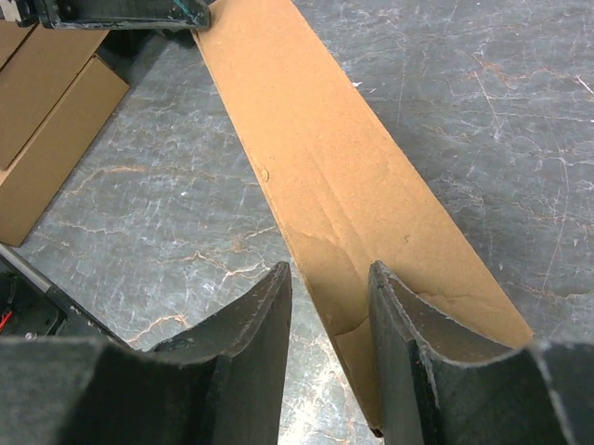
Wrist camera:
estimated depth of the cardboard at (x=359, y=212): 165 millimeters
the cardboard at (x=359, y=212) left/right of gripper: right
